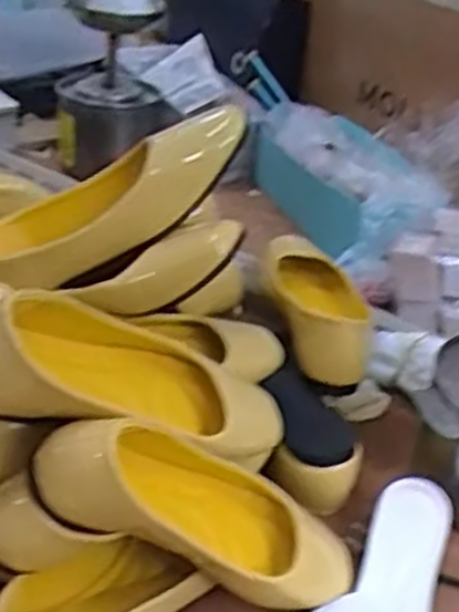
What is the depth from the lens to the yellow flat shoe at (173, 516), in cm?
52.2
